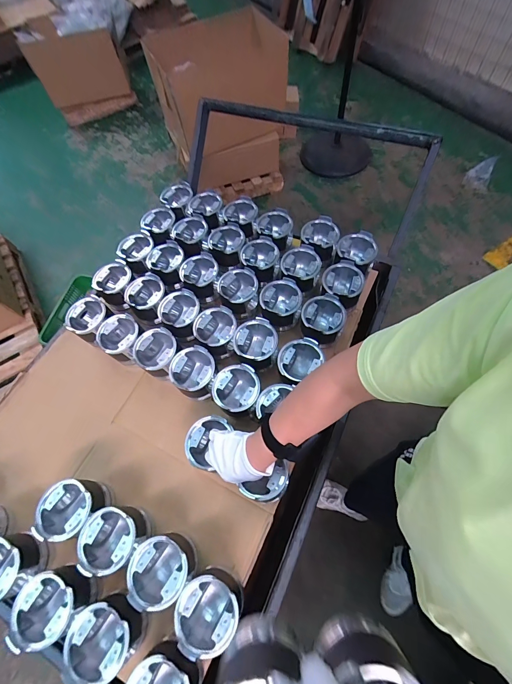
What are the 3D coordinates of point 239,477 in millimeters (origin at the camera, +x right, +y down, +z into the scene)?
(-28, 226, 517)

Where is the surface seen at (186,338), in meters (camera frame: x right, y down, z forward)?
(-0.171, -0.008, 0.764)

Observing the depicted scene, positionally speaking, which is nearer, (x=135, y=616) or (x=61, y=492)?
(x=135, y=616)

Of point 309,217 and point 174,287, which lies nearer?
point 174,287

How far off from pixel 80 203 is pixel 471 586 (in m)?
2.325

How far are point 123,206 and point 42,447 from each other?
164.2 centimetres

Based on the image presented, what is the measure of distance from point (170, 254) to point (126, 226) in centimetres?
127.6

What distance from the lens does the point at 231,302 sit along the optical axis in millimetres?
730

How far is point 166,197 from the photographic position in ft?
3.020

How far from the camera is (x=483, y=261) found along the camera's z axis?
1.580 metres

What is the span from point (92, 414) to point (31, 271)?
4.732 ft

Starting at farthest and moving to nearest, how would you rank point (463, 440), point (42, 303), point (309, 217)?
point (309, 217)
point (42, 303)
point (463, 440)

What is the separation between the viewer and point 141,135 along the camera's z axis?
6.902ft

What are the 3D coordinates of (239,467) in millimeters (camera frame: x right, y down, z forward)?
(-27, 209, 515)

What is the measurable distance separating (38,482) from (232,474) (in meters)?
0.466

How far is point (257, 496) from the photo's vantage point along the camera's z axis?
53.5 cm

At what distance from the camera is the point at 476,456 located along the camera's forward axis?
0.210 metres

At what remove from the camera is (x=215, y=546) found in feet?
1.923

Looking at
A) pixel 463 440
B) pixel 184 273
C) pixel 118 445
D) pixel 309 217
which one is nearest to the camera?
pixel 463 440

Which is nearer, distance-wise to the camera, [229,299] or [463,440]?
[463,440]

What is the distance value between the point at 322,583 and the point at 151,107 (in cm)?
292.2

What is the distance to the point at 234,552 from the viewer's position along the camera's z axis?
1.906 feet

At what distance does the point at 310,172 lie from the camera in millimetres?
1858
